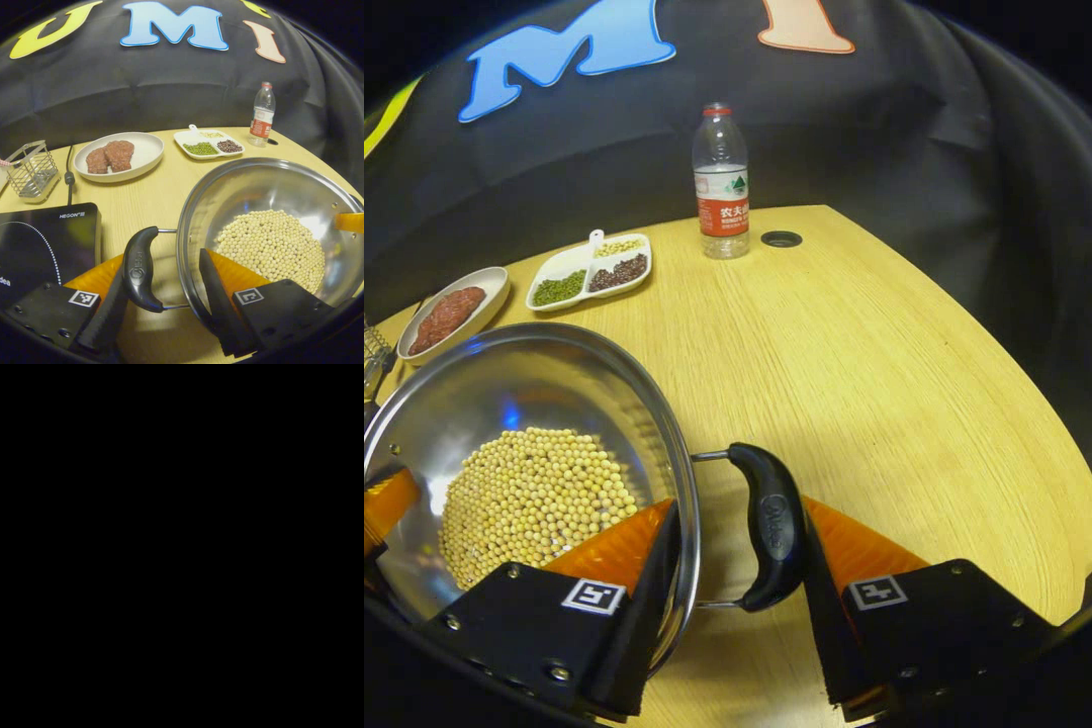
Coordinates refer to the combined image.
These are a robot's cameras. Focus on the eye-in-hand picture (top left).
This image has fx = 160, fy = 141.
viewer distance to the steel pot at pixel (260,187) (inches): 9
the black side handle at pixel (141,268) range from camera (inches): 4
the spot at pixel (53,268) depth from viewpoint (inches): 4
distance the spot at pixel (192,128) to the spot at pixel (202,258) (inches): 18
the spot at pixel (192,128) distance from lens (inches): 19
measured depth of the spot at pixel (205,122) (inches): 21
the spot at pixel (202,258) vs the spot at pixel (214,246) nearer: spot at pixel (202,258)
